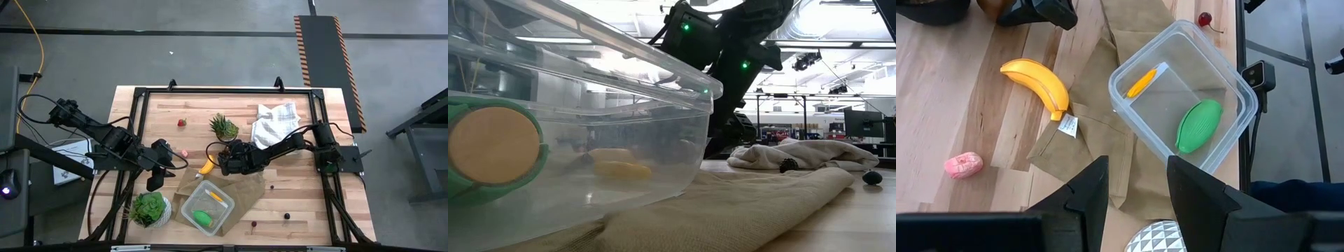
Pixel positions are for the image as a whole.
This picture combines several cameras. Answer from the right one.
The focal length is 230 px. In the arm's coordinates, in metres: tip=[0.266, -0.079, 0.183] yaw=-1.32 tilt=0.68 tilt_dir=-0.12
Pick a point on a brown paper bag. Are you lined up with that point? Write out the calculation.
Brown paper bag: at (1099, 140)
Spot straight below the gripper: (1086, 183)
Error right in the image ≈ 0.012 m
Error up in the image ≈ 0.055 m
Image right, in the arm's axes = (cos(yaw), sin(yaw)) = (cos(-1.32), sin(-1.32)) = (0.248, -0.969)
Image up, in the arm's axes = (-sin(yaw), cos(yaw)) = (0.969, 0.248)
Move = error right × image right + error up × image up = 0.012 × (0.248, -0.969) + 0.055 × (0.969, 0.248) = (0.056, 0.002) m
New position = tip + move = (0.266, -0.079) + (0.056, 0.002) = (0.322, -0.077) m
Length of the move = √(0.056² + 0.002²) = 0.056 m
Lined up (within 0.02 m)? 0.056 ≥ 0.02, so no
